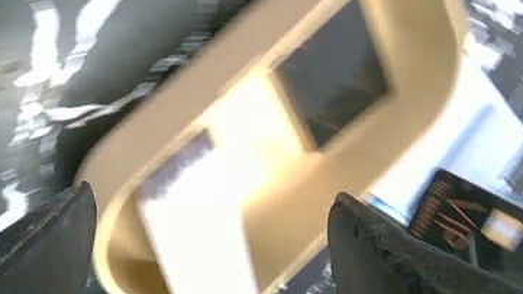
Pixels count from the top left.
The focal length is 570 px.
How far does the hand need to go straight ahead to be even with the dark credit card?
[1] 89 mm [2] 189 mm
Answer: 1
Is the fingertip distance to the tan tray at (228, 94) shorter than 50 mm?
[1] No [2] Yes
Answer: 1
How far left/right must the TCP travel to sit in line with the dark credit card?
[1] 155 mm right [2] 155 mm left
Answer: 1
